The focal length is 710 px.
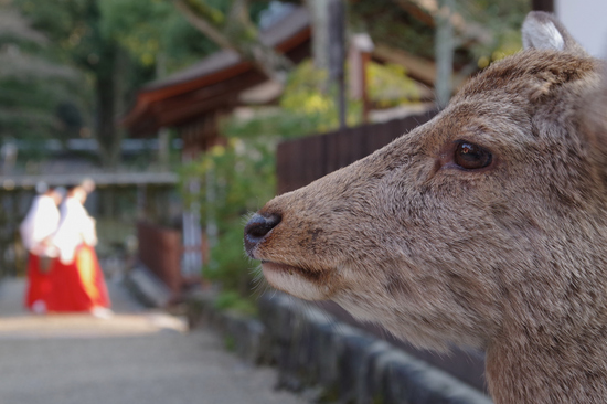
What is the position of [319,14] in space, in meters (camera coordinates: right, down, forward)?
(0.20, -2.38, 9.02)

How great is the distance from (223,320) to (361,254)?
6743 millimetres

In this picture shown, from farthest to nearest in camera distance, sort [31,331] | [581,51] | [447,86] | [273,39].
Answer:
[273,39], [31,331], [447,86], [581,51]

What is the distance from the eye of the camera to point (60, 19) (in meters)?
25.1

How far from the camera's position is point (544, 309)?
122 centimetres

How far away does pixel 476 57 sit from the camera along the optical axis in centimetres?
810

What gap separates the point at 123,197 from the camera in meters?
28.2

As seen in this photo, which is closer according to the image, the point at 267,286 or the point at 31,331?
the point at 267,286

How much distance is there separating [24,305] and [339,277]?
40.4 feet

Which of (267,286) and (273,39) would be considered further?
(273,39)

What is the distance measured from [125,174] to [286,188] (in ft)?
48.6

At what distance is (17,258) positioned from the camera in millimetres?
21180

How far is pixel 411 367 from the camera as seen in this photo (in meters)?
3.76

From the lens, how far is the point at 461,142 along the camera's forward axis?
1.33 metres

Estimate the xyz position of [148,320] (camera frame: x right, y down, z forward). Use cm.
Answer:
(-236, 181, 1093)

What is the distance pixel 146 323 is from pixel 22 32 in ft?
35.8

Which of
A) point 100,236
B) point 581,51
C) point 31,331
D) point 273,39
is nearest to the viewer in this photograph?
point 581,51

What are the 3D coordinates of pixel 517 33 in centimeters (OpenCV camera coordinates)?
(192, -151, 628)

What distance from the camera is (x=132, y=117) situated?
14.0 metres

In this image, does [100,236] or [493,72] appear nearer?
[493,72]

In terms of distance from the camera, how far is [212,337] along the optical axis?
8.41 meters

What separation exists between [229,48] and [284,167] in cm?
448

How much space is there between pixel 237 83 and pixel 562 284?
10.7m
